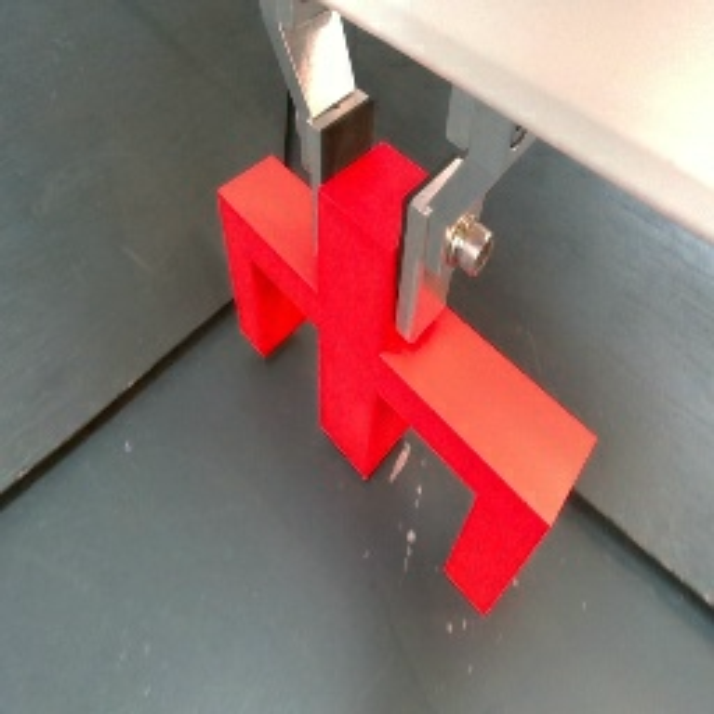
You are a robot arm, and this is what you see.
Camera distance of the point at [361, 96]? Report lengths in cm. 13.4
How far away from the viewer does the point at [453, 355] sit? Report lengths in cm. 14.8
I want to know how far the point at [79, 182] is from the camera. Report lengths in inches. 8.3
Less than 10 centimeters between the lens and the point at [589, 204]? No
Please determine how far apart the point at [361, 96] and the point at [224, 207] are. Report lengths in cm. 7.9
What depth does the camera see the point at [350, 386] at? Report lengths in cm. 17.0
